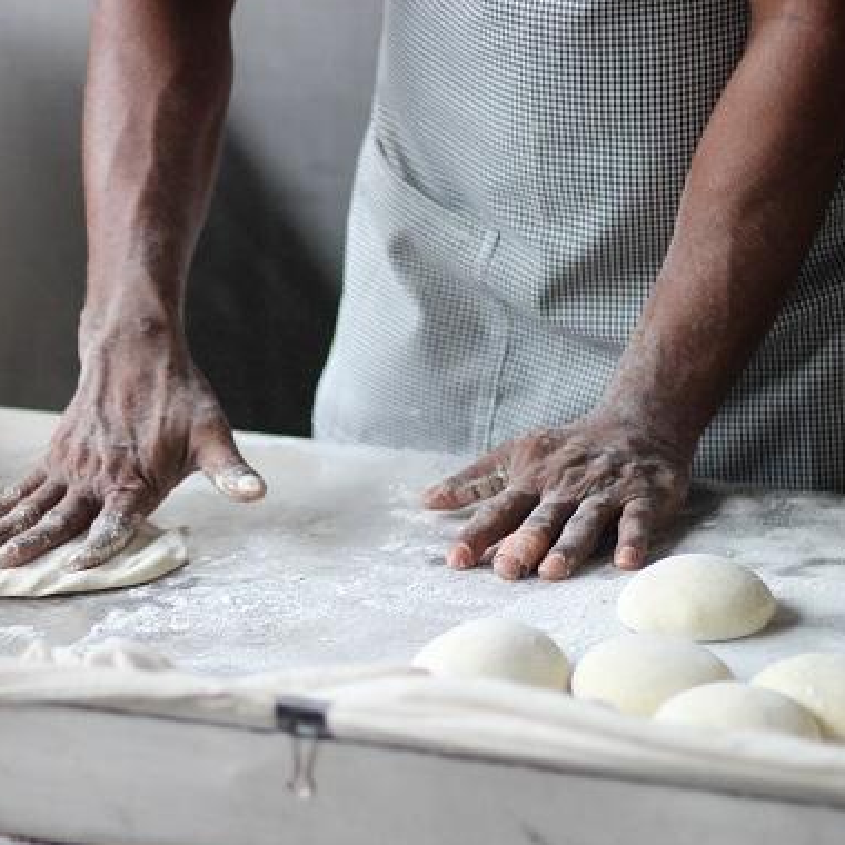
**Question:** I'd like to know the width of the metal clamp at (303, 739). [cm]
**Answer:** about 2.7 cm

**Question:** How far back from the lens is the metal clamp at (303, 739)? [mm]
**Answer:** about 1668 mm

